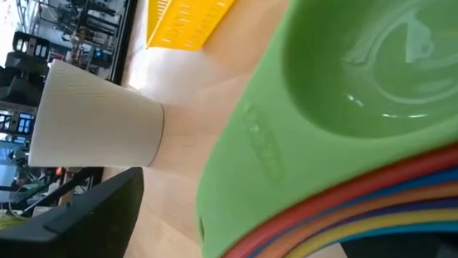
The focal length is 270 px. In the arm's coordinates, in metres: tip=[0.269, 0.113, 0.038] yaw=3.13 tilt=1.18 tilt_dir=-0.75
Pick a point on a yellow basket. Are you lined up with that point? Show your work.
Yellow basket: at (188, 6)
Where the gripper would land if it went straight down: (323, 184)
Gap right in the picture ≈ -0.086 m
Gap up in the picture ≈ 0.163 m
Picture right, in the arm's axes = (cos(yaw), sin(yaw)) = (cos(3.13), sin(3.13)) = (-1.000, 0.012)
Picture up, in the arm's axes = (-sin(yaw), cos(yaw)) = (-0.012, -1.000)
Move = gap right × picture right + gap up × picture up = -0.086 × (-1.000, 0.012) + 0.163 × (-0.012, -1.000) = (0.084, -0.164) m
Goal = tip + move = (0.269, 0.113) + (0.084, -0.164) = (0.353, -0.051) m
Length of the move = √(0.084² + (-0.164)²) = 0.184 m
Lined up (within 0.02 m)? 0.184 ≥ 0.02, so no
